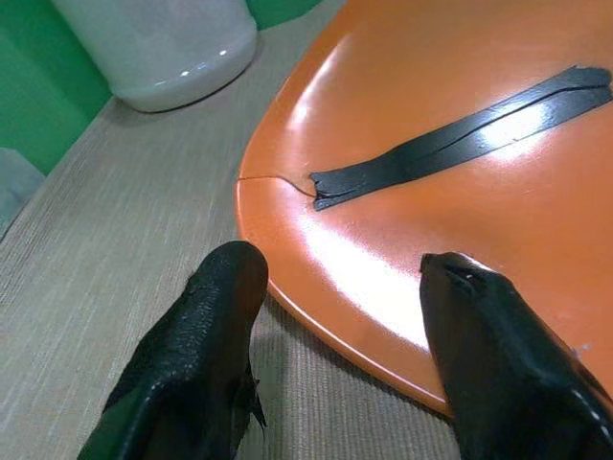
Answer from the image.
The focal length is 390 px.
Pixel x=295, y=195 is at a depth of one hundred fifty-two millimetres.
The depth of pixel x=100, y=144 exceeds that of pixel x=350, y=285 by one hundred twenty-two millimetres.
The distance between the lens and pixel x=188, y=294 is seventy-four millimetres.
